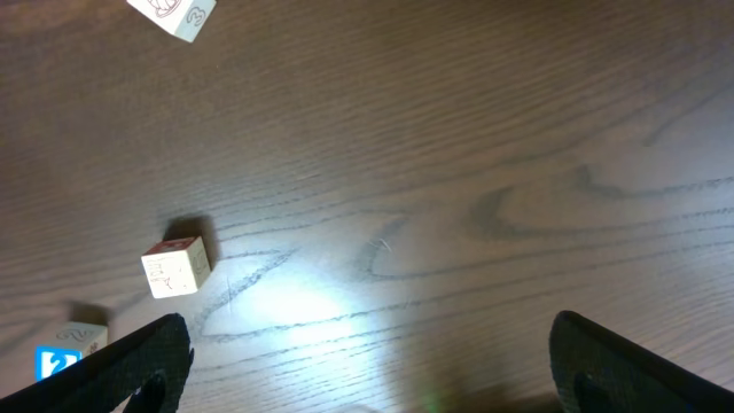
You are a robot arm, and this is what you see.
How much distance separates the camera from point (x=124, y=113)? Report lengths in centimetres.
Approximately 24.3 centimetres

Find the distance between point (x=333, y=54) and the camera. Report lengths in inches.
Approximately 9.5 inches

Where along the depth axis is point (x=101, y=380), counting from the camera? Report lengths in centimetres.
Approximately 6.9 centimetres

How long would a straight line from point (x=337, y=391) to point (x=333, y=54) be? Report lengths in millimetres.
Approximately 257 millimetres

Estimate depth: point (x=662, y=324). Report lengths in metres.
Approximately 0.301 metres

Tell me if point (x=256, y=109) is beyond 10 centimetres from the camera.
Yes

